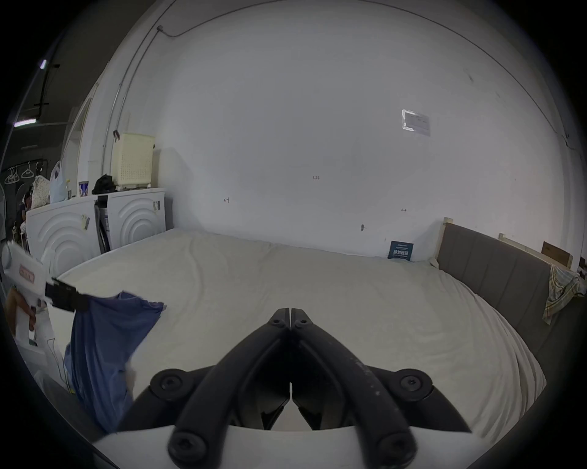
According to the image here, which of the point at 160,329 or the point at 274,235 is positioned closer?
the point at 160,329

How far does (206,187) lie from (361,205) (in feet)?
3.779

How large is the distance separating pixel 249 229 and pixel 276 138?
668 millimetres

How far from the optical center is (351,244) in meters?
1.110

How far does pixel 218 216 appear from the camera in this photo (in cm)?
126.0

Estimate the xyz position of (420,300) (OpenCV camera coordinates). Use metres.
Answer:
(0.503, 0.260, 0.536)

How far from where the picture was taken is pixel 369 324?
17.44 inches

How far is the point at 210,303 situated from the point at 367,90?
4.826ft

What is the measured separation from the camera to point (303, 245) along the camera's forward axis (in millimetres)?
1175

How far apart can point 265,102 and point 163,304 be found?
1318 mm

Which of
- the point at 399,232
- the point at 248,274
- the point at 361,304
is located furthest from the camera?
the point at 399,232

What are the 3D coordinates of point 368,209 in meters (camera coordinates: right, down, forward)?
(0.477, -0.167, 1.040)

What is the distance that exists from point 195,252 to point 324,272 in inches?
26.00

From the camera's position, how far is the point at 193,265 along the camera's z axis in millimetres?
685

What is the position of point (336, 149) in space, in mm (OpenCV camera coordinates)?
(272, -545, 994)

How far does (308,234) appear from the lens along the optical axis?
115.1cm

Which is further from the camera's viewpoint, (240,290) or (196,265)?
(196,265)

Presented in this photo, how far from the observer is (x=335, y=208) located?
3.542 feet

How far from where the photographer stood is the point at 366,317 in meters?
0.473

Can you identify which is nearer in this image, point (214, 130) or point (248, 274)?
point (248, 274)

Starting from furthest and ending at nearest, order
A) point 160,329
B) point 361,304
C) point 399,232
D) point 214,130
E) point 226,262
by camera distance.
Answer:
1. point 214,130
2. point 399,232
3. point 226,262
4. point 361,304
5. point 160,329

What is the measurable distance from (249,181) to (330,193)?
56.3cm

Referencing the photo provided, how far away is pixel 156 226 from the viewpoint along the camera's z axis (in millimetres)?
1143
